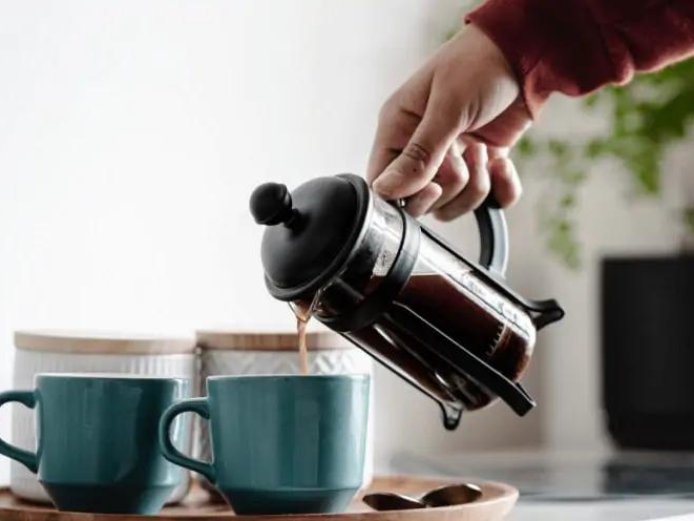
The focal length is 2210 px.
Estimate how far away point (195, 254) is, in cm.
165.8
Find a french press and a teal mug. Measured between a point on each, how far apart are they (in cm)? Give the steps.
French press: at (402, 290), depth ≈ 123.8 cm
Teal mug: at (280, 441), depth ≈ 122.5 cm
Offset across the image ≈ 10.8 cm
Depth offset = 123.8 - 122.5 = 1.3 cm
Total distance = √(offset across the image² + depth offset²) = √(10.8² + 1.3²) = 10.9 cm
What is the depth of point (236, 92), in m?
1.70
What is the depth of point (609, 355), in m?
2.05
